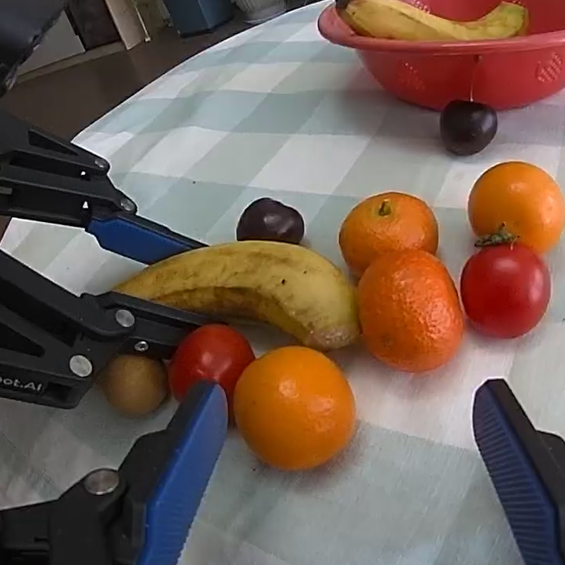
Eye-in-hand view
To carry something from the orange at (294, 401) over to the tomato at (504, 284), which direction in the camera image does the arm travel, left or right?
right
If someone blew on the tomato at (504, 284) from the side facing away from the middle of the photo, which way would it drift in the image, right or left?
left
